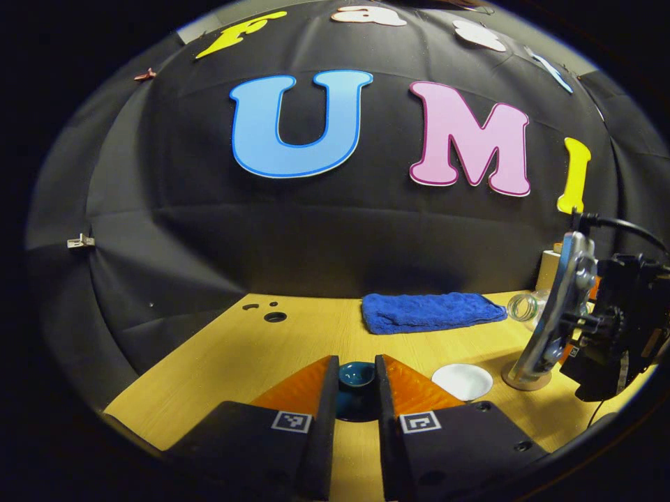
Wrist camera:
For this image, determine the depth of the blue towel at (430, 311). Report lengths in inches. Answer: 18 inches
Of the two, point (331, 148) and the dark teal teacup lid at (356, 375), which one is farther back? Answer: point (331, 148)
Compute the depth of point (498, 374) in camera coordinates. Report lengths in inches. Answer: 9 inches
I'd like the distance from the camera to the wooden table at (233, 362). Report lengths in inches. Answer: 12 inches
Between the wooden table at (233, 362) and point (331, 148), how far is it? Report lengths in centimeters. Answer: 51 centimeters
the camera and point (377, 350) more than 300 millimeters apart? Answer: yep
